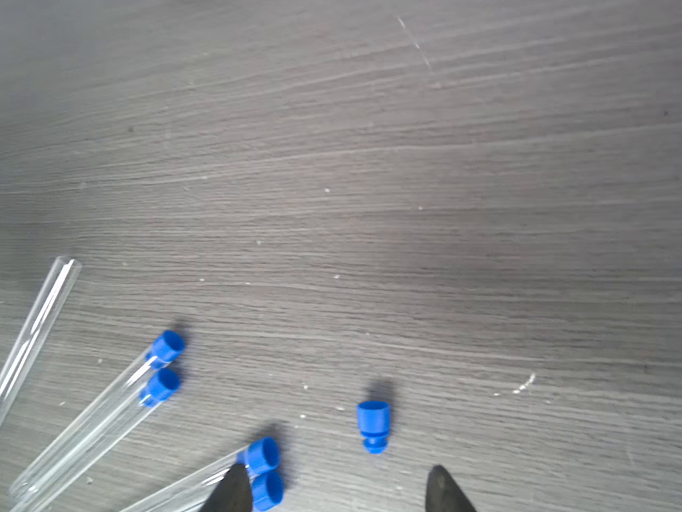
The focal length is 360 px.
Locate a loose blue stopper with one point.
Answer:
(375, 424)

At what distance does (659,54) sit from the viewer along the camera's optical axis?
0.550 ft

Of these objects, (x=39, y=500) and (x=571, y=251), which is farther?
(x=39, y=500)

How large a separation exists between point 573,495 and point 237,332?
185 millimetres

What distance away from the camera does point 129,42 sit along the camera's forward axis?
299 mm

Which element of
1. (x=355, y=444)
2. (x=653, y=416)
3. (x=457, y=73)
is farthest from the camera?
(x=457, y=73)

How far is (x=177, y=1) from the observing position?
0.290 m

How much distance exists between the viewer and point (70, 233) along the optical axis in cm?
28.6

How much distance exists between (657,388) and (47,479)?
37.1cm

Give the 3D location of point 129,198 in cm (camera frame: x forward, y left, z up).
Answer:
(27.0, 15.6, 3.9)

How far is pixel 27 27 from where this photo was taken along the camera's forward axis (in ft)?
1.171

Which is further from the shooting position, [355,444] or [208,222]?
[208,222]

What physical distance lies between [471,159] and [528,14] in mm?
78

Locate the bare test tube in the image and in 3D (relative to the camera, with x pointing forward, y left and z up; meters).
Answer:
[22,353], at (0.281, 0.249, -0.072)

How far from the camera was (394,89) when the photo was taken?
0.211 metres

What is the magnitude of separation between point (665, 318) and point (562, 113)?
0.325ft

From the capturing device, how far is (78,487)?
242 millimetres

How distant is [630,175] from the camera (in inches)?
6.34

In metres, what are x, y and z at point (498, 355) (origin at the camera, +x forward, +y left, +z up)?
(0.164, -0.074, -0.044)
